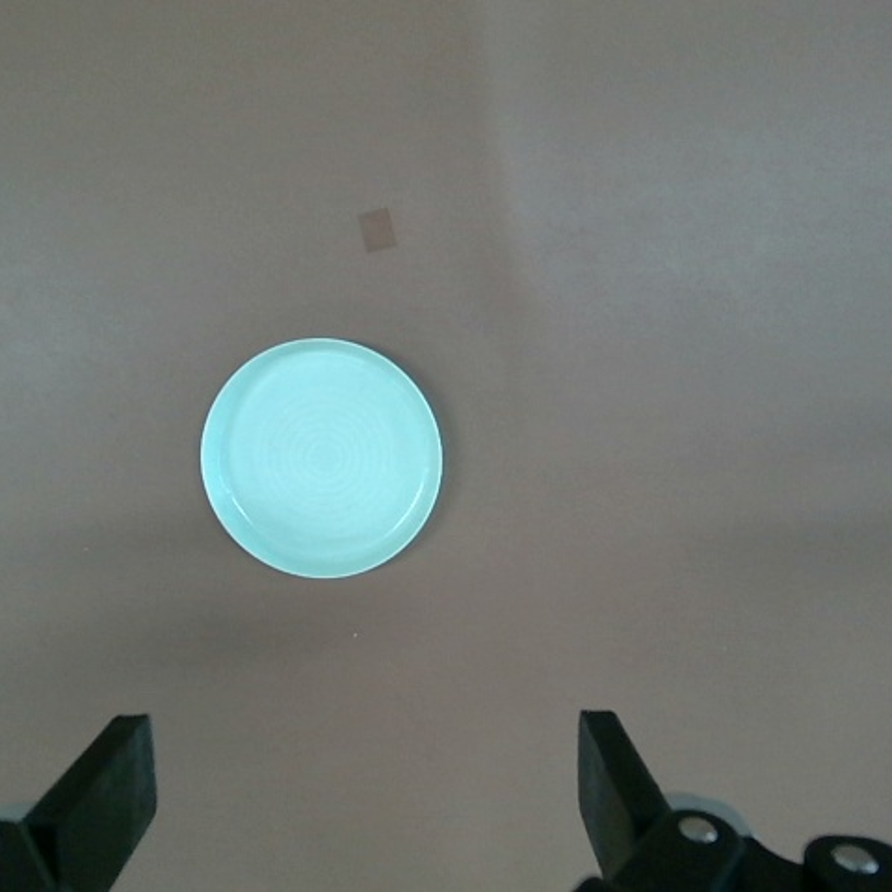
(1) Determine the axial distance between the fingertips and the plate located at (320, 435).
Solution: Roughly 40.1 cm ahead of the tips.
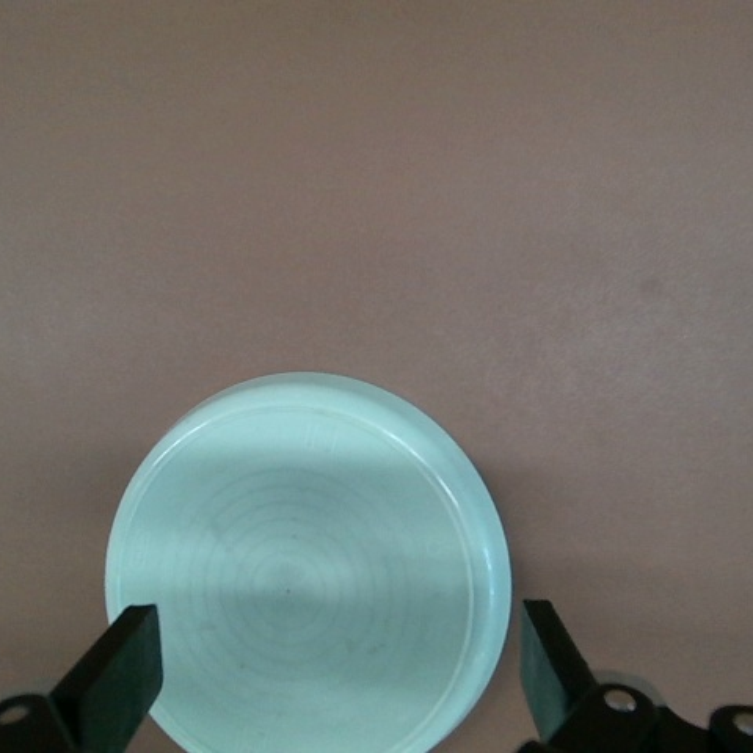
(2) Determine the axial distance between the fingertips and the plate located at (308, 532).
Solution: Roughly 8.1 cm ahead of the tips.
